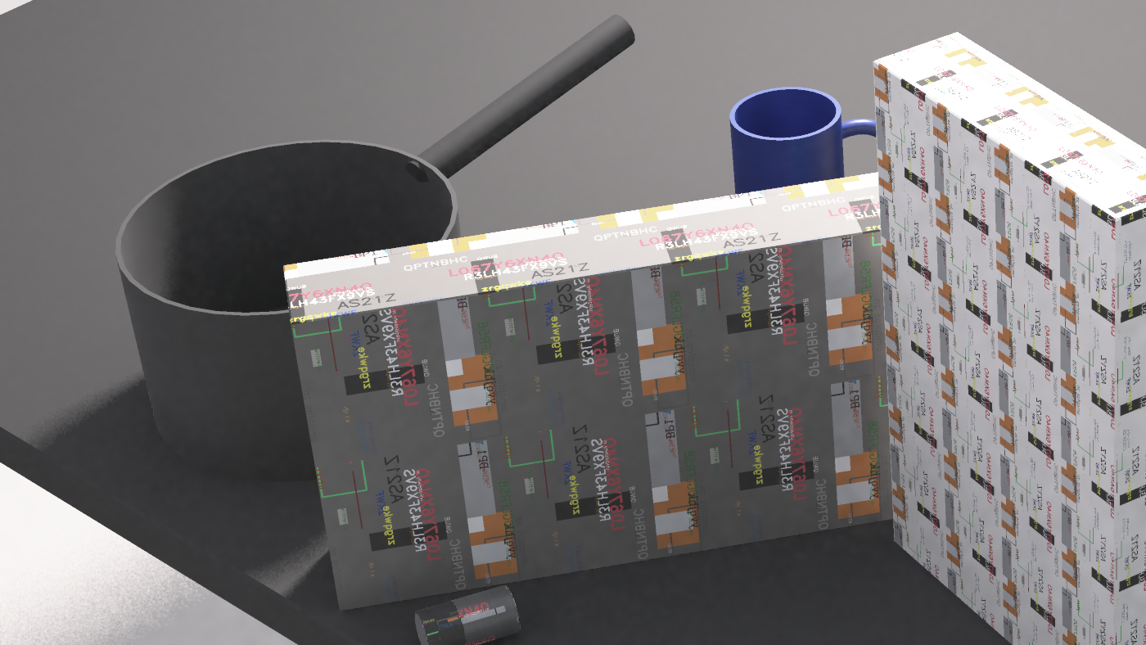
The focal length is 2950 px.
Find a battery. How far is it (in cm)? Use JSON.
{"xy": [469, 619], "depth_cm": 153.3}
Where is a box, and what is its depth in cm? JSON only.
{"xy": [597, 390], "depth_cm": 153.6}
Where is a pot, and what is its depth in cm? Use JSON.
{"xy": [271, 223], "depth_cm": 182.1}
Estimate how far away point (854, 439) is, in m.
1.58
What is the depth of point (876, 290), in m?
1.53
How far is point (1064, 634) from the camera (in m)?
1.45
